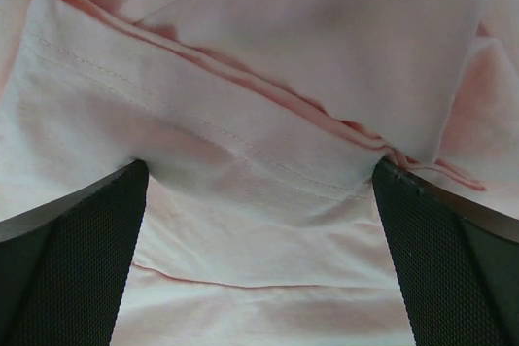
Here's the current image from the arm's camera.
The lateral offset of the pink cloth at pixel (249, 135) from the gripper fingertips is 0.004 metres to the left.
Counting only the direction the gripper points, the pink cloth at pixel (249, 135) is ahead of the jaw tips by 0.005 metres.
